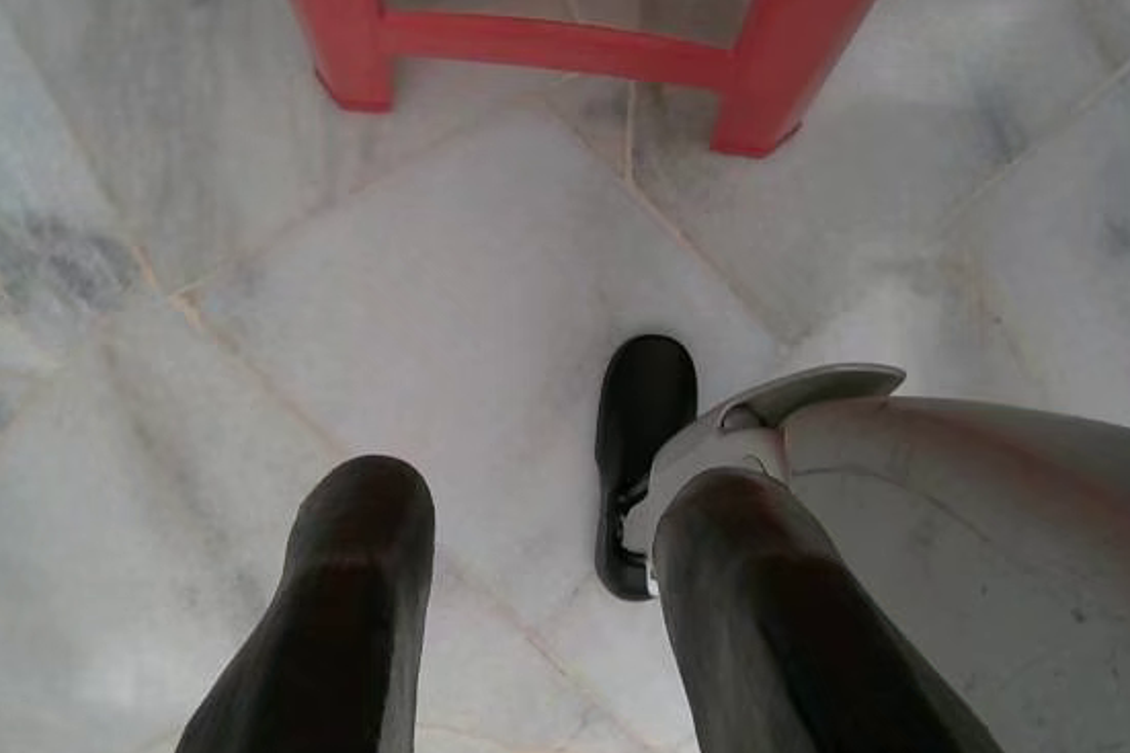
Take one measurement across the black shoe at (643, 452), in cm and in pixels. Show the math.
Real size ≈ 19.6 cm
Edge pixels: (627, 597), (656, 336)
Apparent size = √((656 − 627)² + (597 − 336)²) = 263 px
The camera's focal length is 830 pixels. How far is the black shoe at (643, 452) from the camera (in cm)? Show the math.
Depth = focal length × real size ÷ apparent size = 830 × 19.6 ÷ 263 = 61.9 cm
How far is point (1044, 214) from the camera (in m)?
0.601
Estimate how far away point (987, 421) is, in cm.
18.0
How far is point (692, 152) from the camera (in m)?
0.606
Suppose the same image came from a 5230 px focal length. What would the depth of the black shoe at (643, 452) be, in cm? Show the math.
Depth = focal length × real size ÷ apparent size = 5230 × 19.6 ÷ 263 = 389.8 cm
